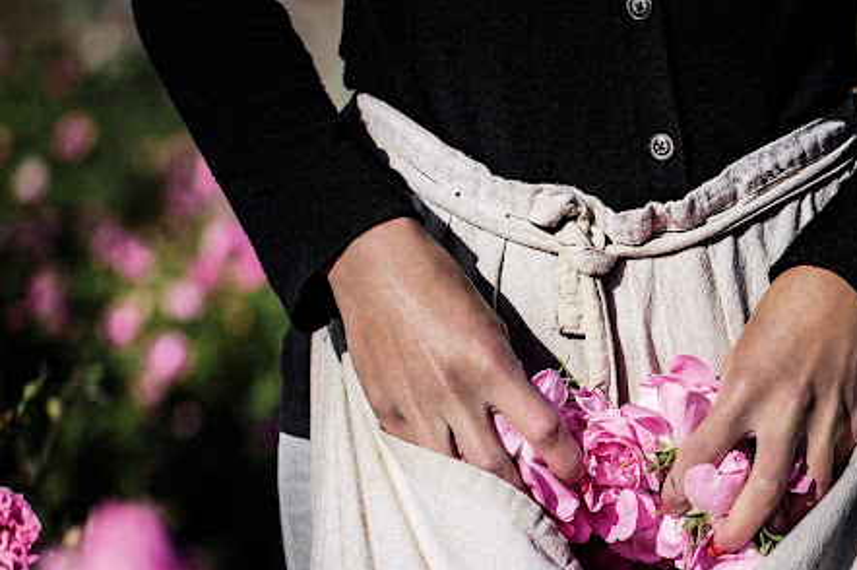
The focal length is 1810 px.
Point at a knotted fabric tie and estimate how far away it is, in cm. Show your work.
Pixel: (584, 289)
Endpoints: (569, 196), (613, 400)
Size in the image = √((613 − 569)² + (400 − 196)²) = 209 px
Actual size ≈ 10.9 cm
Distance = focal length × actual size ÷ size in the image = 1810 × 10.9 ÷ 209 = 94.4 cm
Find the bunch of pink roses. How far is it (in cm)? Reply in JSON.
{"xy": [636, 487], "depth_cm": 93.1}
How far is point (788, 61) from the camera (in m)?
0.97
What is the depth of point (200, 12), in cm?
92.7
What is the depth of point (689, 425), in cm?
91.5
